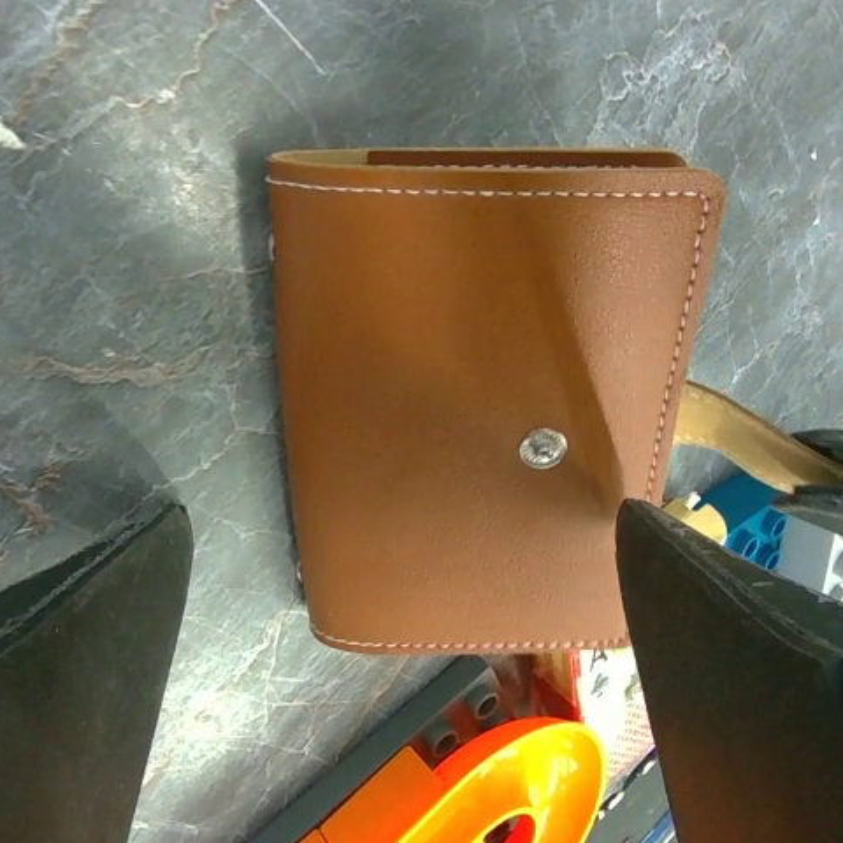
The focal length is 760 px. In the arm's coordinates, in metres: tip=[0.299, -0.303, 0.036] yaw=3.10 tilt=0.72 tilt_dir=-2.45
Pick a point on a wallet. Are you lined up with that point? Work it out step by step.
Wallet: at (494, 271)
Spot straight below the gripper: (386, 507)
Error right in the image ~ 0.014 m
Error up in the image ~ 0.049 m
Image right, in the arm's axes = (cos(yaw), sin(yaw)) = (cos(3.10), sin(3.10)) = (-0.999, 0.042)
Image up, in the arm's axes = (-sin(yaw), cos(yaw)) = (-0.042, -0.999)
Move = error right * image right + error up * image up = 0.014 * (-0.999, 0.042) + 0.049 * (-0.042, -0.999) = (-0.016, -0.048) m
Target = tip + move = (0.299, -0.303) + (-0.016, -0.048) = (0.283, -0.351) m
Distance to move = sqrt((-0.016)**2 + (-0.048)**2) = 0.051 m
Lined up (within 0.02 m)? 0.051 >= 0.02, so no
